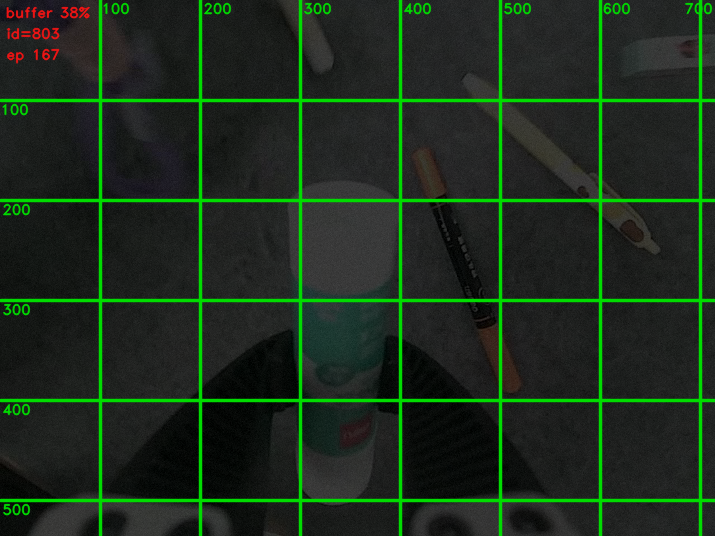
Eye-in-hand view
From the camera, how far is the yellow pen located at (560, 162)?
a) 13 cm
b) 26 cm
b
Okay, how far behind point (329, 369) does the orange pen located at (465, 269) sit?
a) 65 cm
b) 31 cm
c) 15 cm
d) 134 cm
c
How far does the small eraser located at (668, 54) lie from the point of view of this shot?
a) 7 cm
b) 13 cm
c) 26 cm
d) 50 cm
c
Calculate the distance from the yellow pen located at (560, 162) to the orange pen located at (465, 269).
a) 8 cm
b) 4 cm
a
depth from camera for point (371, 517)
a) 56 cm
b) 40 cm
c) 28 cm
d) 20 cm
c
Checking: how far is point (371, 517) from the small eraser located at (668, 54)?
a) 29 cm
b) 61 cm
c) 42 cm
a
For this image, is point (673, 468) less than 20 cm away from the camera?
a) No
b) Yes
a
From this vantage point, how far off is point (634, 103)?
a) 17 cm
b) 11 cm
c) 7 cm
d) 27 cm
d
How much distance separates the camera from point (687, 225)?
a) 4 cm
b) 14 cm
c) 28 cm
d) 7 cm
c
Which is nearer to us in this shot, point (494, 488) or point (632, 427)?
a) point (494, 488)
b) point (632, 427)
a
